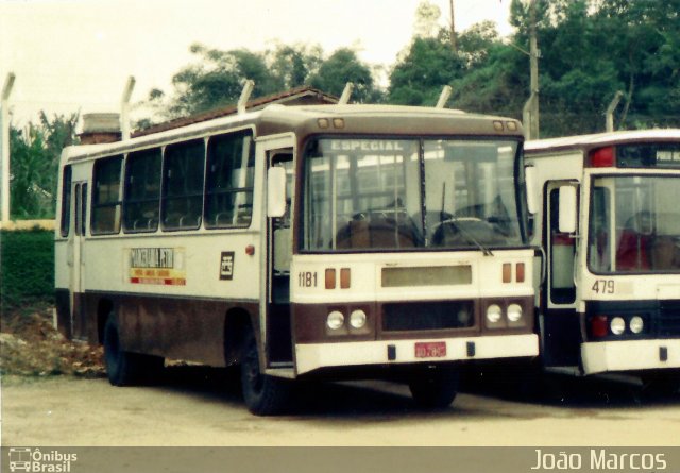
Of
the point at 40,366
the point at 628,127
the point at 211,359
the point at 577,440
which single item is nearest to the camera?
the point at 577,440

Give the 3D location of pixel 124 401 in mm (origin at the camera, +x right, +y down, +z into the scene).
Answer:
(-2356, 1803, 16531)

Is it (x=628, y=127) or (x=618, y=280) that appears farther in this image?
(x=628, y=127)

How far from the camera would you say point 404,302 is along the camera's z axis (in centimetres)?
1343

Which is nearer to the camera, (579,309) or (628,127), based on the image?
(579,309)

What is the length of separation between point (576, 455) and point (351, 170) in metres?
3.47

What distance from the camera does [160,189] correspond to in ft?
55.7

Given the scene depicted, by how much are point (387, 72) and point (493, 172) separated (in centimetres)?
5003

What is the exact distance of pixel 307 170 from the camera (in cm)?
1336

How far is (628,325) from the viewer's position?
1424 cm

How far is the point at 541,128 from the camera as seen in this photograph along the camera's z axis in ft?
166

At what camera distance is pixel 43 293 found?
1073 inches

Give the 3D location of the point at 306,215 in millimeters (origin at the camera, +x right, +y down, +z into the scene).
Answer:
(-295, -187, 13312)

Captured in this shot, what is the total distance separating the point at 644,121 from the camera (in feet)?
165

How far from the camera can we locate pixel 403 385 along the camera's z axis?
18047 millimetres

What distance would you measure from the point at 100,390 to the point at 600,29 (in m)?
42.2

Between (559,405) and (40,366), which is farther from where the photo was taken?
(40,366)

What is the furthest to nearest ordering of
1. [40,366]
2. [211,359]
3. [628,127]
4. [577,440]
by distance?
[628,127] → [40,366] → [211,359] → [577,440]

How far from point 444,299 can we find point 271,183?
187cm

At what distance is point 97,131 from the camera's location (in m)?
28.2

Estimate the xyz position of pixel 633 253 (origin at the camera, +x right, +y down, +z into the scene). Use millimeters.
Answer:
(2796, 162, 14367)

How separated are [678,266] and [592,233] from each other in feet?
2.91

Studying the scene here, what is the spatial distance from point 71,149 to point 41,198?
10336 mm
